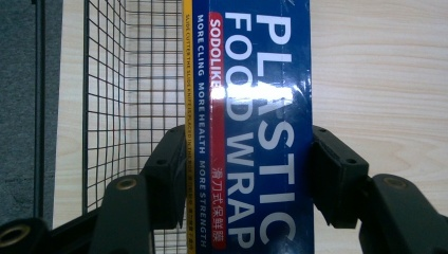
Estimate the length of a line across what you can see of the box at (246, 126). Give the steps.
Real size ≈ 4.7 cm
Opposite edges: (186, 127), (311, 125)
Apparent size = √((311 - 186)² + (127 - 125)²) = 125 px
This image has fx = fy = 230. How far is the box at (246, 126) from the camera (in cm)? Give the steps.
Distance = focal length × real size / apparent size = 230 × 4.7 / 125 = 8.6 cm
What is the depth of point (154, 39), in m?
0.232
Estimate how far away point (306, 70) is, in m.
0.088
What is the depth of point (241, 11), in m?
0.085
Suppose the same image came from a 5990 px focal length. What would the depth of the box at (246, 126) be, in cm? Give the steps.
Distance = focal length × real size / apparent size = 5990 × 4.7 / 125 = 225.2 cm
